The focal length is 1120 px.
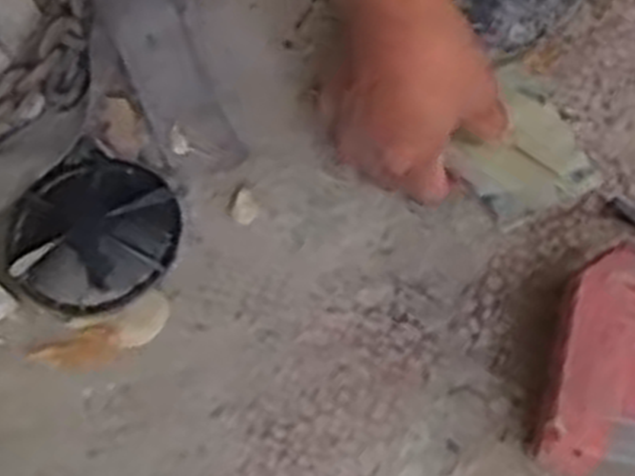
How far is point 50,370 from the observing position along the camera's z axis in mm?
691

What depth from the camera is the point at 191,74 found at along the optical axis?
757 mm

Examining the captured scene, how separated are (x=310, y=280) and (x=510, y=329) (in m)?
0.127

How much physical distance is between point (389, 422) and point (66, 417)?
195mm

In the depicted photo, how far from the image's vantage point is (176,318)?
701 millimetres

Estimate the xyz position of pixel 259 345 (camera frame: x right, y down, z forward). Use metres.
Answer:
(-0.035, 0.066, 0.688)

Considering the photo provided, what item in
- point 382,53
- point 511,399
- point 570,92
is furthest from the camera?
point 570,92

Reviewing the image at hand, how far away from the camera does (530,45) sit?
29.10 inches

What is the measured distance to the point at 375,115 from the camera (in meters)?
0.614

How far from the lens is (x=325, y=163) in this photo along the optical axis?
2.398ft

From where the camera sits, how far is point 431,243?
70.5 cm

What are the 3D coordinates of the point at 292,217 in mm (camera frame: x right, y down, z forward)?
(-16, -13, 718)

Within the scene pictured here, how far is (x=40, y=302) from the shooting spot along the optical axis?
0.692 m

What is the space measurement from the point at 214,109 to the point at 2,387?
0.729 feet

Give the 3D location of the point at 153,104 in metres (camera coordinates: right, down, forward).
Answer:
(-0.108, -0.089, 0.746)

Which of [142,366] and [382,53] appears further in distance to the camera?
[142,366]

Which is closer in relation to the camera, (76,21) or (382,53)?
(382,53)

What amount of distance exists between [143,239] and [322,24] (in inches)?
7.98

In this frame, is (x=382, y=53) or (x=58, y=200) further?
(x=58, y=200)

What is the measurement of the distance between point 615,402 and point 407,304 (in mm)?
160

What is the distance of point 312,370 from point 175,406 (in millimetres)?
85

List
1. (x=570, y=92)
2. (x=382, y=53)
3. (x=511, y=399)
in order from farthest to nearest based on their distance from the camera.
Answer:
(x=570, y=92) → (x=511, y=399) → (x=382, y=53)

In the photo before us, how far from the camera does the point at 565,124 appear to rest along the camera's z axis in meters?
0.729
